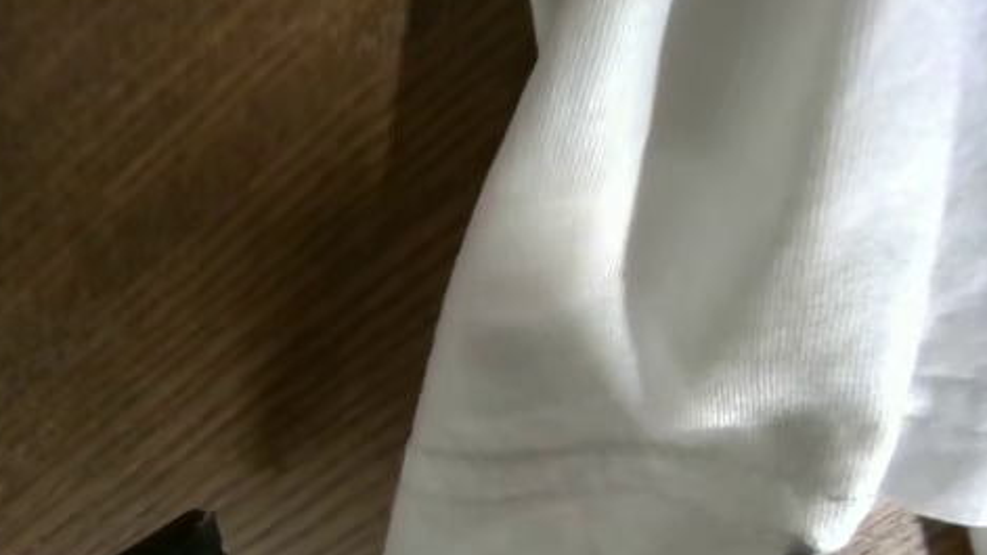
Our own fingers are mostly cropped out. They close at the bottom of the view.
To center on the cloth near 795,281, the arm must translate right.
